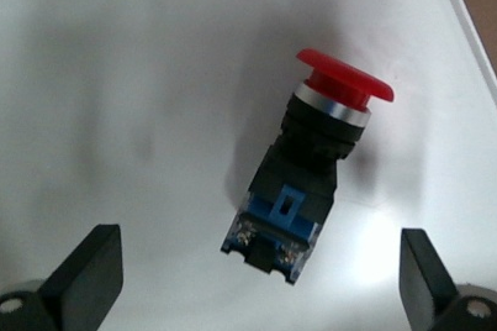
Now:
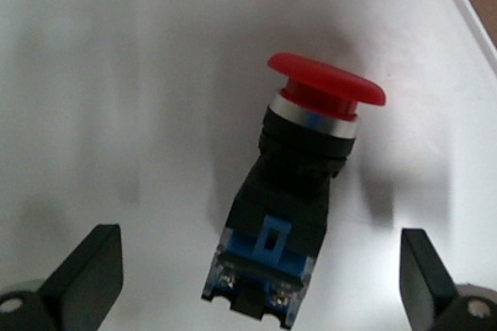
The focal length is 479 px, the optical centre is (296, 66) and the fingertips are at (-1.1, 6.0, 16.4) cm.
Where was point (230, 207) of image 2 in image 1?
[254, 175]
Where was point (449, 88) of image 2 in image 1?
[446, 94]
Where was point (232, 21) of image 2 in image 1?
[262, 18]
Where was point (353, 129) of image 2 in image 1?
[364, 119]
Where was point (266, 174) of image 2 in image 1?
[286, 150]
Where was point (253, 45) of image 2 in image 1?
[280, 40]
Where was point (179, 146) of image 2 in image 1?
[204, 122]
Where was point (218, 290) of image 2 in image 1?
[235, 246]
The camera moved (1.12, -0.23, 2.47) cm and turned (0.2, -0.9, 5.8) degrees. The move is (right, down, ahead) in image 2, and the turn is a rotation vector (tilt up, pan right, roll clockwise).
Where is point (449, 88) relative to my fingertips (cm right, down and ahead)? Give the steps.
Same point in image 1: (446, 94)
Lens distortion: small
Corrected for the turn = (446, 94) rotated by (-0.2, 0.9, -5.8) degrees = (456, 80)
Shift in y = 80 − 88 = -8 px, too small to triangulate
Estimated depth ≈ 17.0 cm
Right of the camera = (x − centre x) × depth / focal length = (449 − 296) × 17.0 / 479 = 5.4 cm
Down from the camera = (y − centre y) × depth / focal length = (88 − 66) × 17.0 / 479 = 0.8 cm
From the fingertips = (right, down, depth) − fingertips = (5.4, 0.8, 17.0) − (-1.1, 6.0, 16.4) = (6.5, -5.2, 0.6) cm
Is that point where the fingertips would close? no
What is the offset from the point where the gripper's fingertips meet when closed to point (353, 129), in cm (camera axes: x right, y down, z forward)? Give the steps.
Same point in image 1: (364, 119)
Lens distortion: small
Corrected for the turn = (364, 119) rotated by (-0.2, 0.9, -5.8) degrees = (377, 113)
Shift in x = 377 − 353 = 24 px
Pixels from centre = 377 − 296 = 81 px
Depth = (focal length × move right − pixels from centre × move ahead) / shift = (479 × 1.12 − 81 × 2.47) / 24 = (536.48 − 200.07) / 24 = 336.41 / 24 = 14.0 cm
Right of the camera = (x − centre x) × depth / focal length = (353 − 296) × 14.0 / 479 = 1.7 cm
Down from the camera = (y − centre y) × depth / focal length = (129 − 66) × 14.0 / 479 = 1.8 cm
From the fingertips = (right, down, depth) − fingertips = (1.7, 1.8, 14.0) − (-1.1, 6.0, 16.4) = (2.8, -4.2, -2.4) cm
Is that point where the fingertips would close? no
